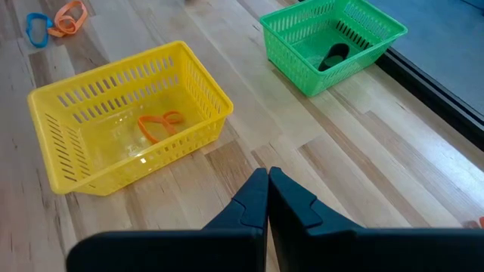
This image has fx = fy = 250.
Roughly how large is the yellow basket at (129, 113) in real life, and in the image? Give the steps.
Physical size ≈ 15.3 cm
Opposite edges: (42, 152), (222, 89)
Apparent size = √((222 - 42)² + (152 - 89)²) = 191 px
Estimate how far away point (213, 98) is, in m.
0.243
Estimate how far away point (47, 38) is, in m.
0.337
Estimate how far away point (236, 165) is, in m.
0.255
